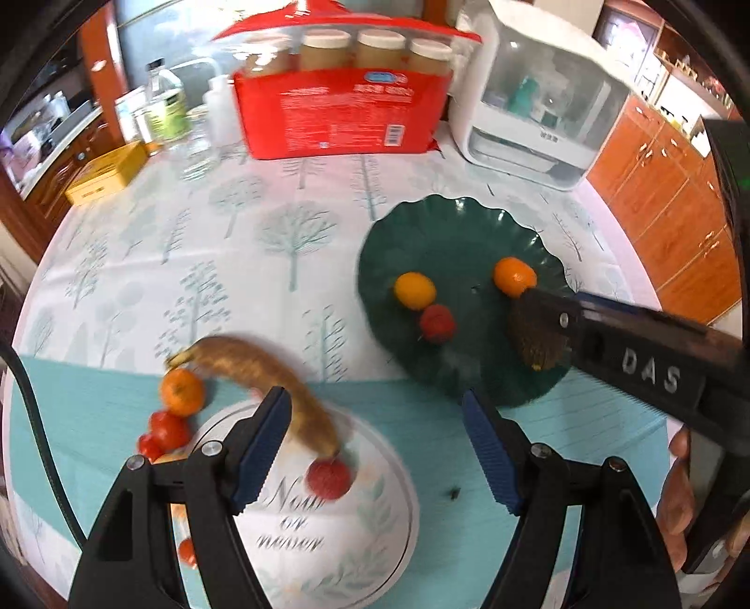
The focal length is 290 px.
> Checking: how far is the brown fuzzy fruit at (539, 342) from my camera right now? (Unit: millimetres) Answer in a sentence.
The brown fuzzy fruit at (539, 342) is at a depth of 215mm.
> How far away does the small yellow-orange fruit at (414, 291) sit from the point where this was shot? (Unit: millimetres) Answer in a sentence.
The camera is separated from the small yellow-orange fruit at (414, 291) by 246mm.
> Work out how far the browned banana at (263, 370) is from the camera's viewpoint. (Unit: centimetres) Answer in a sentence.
From the lens, the browned banana at (263, 370) is about 19.7cm away.
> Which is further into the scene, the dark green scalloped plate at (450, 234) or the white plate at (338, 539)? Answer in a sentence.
Out of the dark green scalloped plate at (450, 234) and the white plate at (338, 539), the one further from the camera is the dark green scalloped plate.
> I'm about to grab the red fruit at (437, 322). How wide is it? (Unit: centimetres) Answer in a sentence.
The span of the red fruit at (437, 322) from edge to edge is 2.9cm.
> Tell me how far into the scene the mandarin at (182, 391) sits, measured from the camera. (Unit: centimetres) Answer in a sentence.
Relative to the camera, the mandarin at (182, 391) sits at a depth of 18.4cm.
